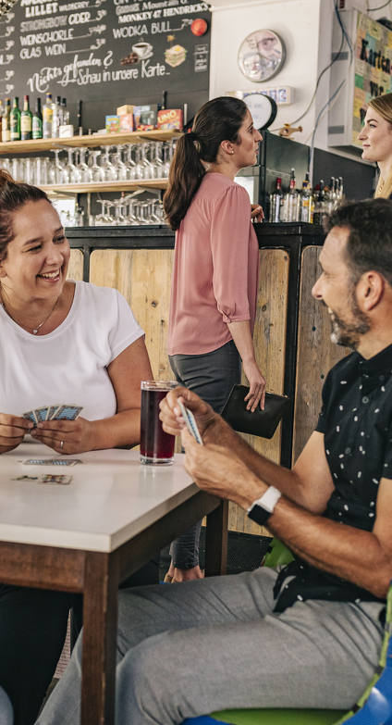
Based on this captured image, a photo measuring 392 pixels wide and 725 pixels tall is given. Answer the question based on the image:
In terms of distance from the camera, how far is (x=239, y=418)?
2.93 m

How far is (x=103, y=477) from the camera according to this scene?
1455 mm

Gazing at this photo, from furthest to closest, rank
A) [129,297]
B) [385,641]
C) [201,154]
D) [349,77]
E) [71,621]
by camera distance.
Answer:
1. [349,77]
2. [129,297]
3. [201,154]
4. [71,621]
5. [385,641]

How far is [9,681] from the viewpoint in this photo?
1.65 meters

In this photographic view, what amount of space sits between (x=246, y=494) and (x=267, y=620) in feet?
0.68

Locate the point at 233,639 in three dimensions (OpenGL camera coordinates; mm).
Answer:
(59, -435, -1269)

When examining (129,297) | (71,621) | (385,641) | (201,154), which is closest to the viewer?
(385,641)

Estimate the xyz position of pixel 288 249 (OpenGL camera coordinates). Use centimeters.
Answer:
(39, 47, -338)

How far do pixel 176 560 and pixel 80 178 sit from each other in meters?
4.06

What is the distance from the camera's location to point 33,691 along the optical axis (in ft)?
5.44

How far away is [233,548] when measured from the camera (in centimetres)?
351

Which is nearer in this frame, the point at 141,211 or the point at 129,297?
the point at 129,297

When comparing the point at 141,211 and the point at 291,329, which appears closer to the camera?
the point at 291,329

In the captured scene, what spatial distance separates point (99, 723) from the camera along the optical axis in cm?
113

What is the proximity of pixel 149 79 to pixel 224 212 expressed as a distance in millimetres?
3748

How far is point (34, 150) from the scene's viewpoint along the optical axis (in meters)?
6.79

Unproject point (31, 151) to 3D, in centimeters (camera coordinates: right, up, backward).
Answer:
(-139, 178, -685)

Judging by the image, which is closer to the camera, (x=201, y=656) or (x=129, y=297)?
(x=201, y=656)

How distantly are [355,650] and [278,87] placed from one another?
483 cm

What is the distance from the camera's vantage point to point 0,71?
7.05 m

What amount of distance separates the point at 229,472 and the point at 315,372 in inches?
81.9

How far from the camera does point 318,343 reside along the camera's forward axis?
339 centimetres

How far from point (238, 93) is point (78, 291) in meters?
3.79
